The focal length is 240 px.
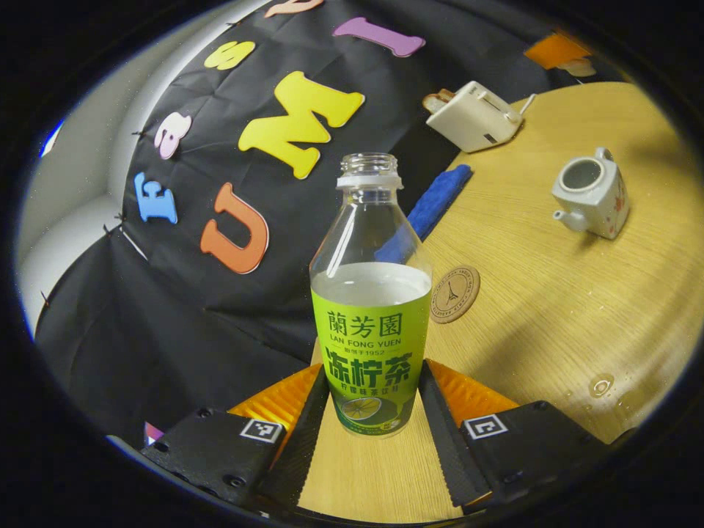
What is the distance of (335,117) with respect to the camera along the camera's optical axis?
411 millimetres

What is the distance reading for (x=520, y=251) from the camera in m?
0.210

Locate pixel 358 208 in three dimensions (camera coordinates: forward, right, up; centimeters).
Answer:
(9.9, 0.3, 2.8)

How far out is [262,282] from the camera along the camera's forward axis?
0.591 meters

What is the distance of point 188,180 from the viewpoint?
1.714ft

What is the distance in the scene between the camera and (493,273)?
0.761 ft

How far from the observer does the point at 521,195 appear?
24.6cm

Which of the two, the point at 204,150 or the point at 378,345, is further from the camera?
the point at 204,150

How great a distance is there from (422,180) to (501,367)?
1.467ft

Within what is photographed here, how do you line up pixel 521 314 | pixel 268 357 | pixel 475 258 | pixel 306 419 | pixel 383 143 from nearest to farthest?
pixel 306 419 < pixel 521 314 < pixel 475 258 < pixel 383 143 < pixel 268 357

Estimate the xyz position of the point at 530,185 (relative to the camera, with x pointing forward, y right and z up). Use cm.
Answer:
(23.6, 24.7, 12.7)

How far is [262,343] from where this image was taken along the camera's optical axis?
0.662 meters

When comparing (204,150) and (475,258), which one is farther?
(204,150)

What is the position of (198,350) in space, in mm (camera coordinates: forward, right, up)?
(564, -491, -305)

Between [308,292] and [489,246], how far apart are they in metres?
0.460

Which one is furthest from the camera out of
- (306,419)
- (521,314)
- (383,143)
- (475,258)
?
(383,143)

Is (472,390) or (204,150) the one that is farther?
(204,150)

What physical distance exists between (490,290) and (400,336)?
0.613ft

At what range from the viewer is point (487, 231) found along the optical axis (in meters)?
0.284

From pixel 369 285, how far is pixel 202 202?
0.671 metres

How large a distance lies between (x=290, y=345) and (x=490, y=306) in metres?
0.619

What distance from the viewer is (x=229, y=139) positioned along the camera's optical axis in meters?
0.455

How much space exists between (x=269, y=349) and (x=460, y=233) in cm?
65.8
